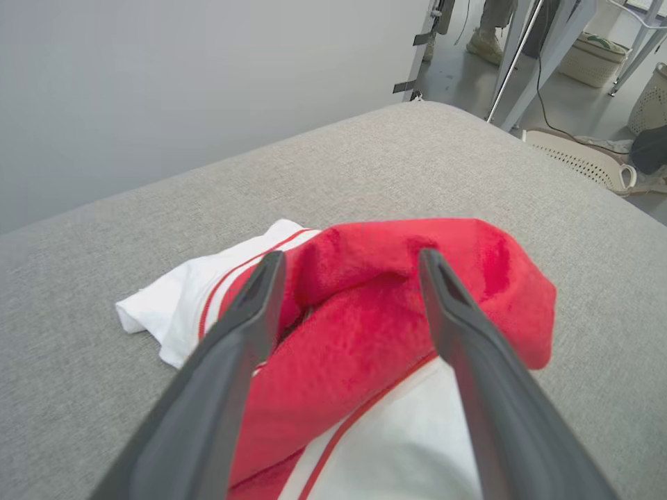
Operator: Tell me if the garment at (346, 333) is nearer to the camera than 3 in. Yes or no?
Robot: No
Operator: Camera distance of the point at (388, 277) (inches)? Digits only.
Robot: 5.8
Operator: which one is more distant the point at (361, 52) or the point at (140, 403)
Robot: point at (361, 52)
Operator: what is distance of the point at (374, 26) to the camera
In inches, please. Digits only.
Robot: 22.4
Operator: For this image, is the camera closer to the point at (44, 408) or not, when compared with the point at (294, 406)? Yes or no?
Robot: No
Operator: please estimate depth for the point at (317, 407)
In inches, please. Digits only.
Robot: 5.5
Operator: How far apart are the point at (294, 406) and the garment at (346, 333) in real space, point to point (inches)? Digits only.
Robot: 1.4
